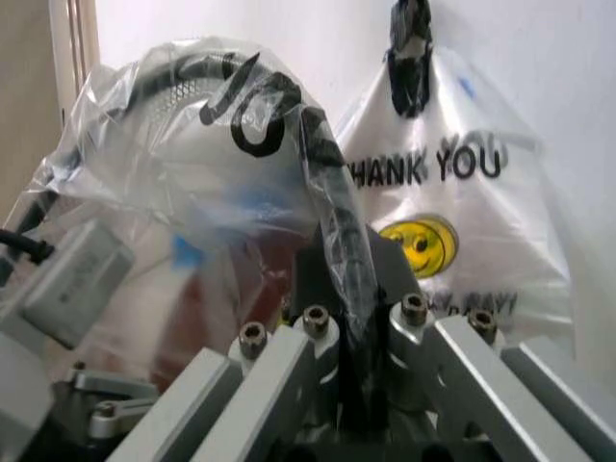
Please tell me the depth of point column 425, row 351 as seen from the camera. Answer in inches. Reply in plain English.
In this image, the depth of point column 425, row 351 is roughly 3.4 inches.
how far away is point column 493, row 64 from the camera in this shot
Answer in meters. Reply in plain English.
Along the camera's viewing axis, point column 493, row 64 is 0.383 meters out.
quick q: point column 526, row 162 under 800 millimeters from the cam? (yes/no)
Yes.
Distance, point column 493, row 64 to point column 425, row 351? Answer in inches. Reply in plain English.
Point column 493, row 64 and point column 425, row 351 sit about 15.8 inches from each other.
